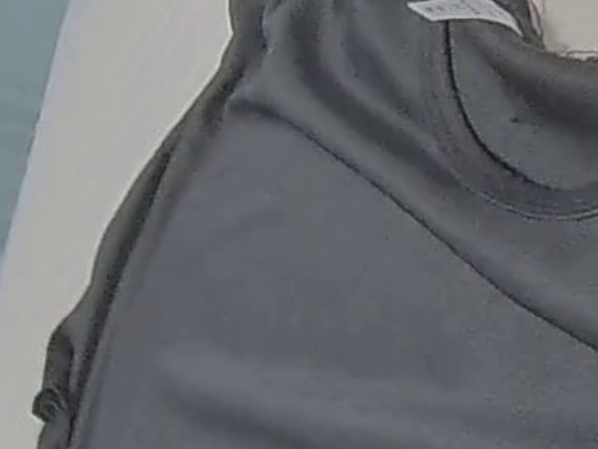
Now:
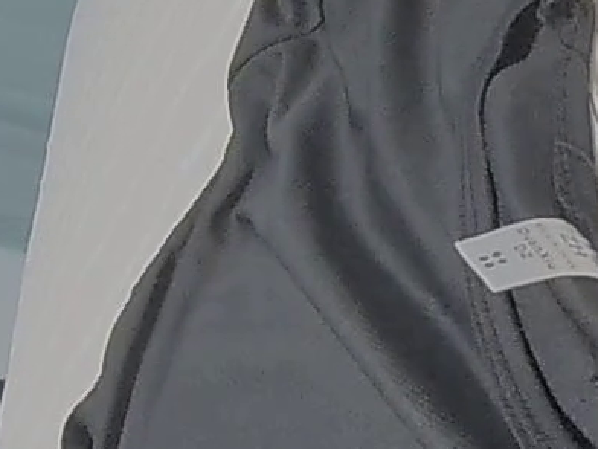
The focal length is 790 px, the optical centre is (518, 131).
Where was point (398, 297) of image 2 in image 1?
[367, 114]
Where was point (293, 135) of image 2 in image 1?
[285, 20]
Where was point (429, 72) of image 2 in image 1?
out of view
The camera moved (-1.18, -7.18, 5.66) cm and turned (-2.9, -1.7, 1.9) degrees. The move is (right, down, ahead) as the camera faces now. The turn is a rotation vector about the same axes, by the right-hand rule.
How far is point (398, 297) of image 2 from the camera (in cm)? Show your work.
In image 1: (367, 114)
Lens distortion: small
With the camera's turn undone = (367, 114) rotated by (2.9, 1.7, -1.9) degrees = (390, 79)
Parallax in y = 79 - 297 = -218 px
Pixels from centre = 79 - 131 = -52 px
Depth = (focal length * move down - pixels from centre * move ahead) / parallax = (790 * (-7.18) - (-52) * 5.66) / (-218) = (-5672.2 - (-294.32)) / (-218) = -5377.88 / (-218) = 24.7 cm
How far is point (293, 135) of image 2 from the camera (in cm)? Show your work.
In image 1: (285, 20)
Lens distortion: small
With the camera's turn undone = (285, 20) rotated by (2.9, 1.7, -1.9) degrees = (304, -13)
Parallax in y = -13 - 135 = -148 px
Pixels from centre = -13 - 131 = -144 px
Depth = (focal length * move down - pixels from centre * move ahead) / parallax = (790 * (-7.18) - (-144) * 5.66) / (-148) = (-5672.2 - (-815.04)) / (-148) = -4857.16 / (-148) = 32.8 cm
